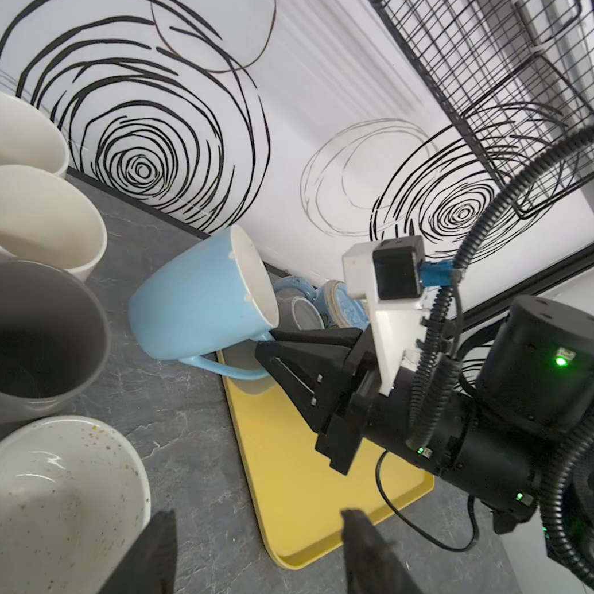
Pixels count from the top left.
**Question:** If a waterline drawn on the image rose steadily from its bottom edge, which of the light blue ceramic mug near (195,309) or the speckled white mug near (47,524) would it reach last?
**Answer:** the light blue ceramic mug

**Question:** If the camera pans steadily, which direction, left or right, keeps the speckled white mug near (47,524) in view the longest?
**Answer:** left

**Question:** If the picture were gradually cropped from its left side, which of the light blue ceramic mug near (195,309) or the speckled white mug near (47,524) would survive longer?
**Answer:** the light blue ceramic mug

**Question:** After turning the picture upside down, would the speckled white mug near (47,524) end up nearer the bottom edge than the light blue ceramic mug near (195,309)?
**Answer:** no

